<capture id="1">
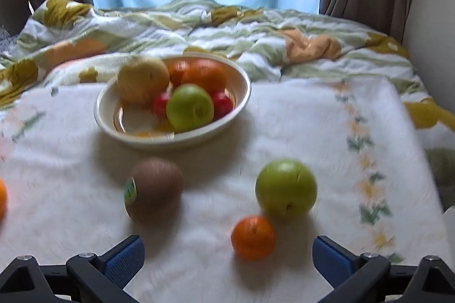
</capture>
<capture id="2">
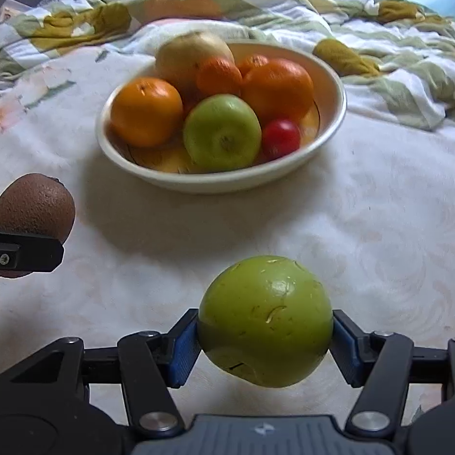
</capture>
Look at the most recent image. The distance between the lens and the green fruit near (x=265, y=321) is 111 mm.
